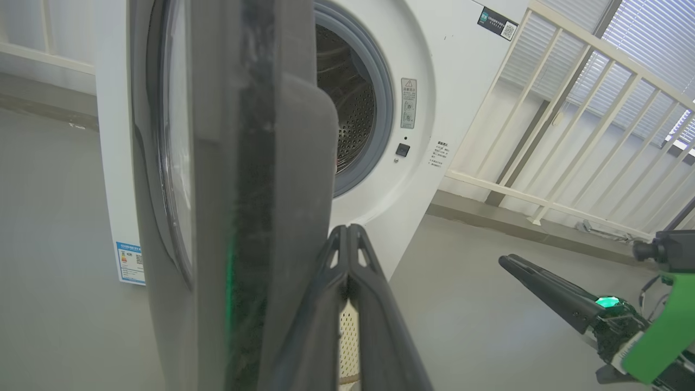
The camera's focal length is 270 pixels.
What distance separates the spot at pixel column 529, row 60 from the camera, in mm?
1104 millimetres
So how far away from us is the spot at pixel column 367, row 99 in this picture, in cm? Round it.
50 centimetres
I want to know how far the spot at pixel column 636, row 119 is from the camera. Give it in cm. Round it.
122 centimetres
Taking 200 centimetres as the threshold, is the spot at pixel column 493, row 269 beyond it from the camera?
No
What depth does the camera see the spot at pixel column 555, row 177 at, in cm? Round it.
139 centimetres
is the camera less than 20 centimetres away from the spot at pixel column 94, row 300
No
